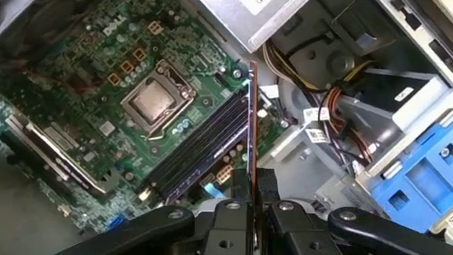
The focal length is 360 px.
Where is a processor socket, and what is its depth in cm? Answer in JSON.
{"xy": [164, 93], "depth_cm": 36.7}
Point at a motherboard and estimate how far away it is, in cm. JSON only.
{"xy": [126, 122], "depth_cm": 37.4}
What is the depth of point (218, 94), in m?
0.373
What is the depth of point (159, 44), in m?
0.368
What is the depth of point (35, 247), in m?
0.324
